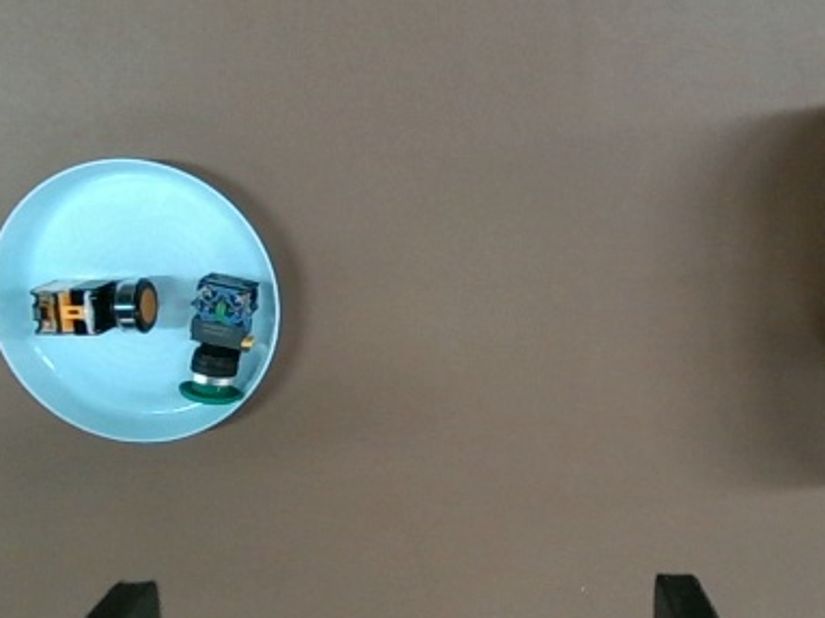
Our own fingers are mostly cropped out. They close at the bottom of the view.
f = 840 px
<question>Does reaching the plate located at (121, 216) mean moving the hand left or right? Answer in JSON.</question>
<answer>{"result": "left"}</answer>
<question>Up or down relative to the camera picture to get the arm pointing at the plate located at (121, 216)? Answer in JSON.</question>
<answer>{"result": "up"}</answer>
<question>How far forward along the tool axis does the plate located at (121, 216) sit relative to the gripper's fingertips (mm)? Answer in JSON.</question>
<answer>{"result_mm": 374}</answer>
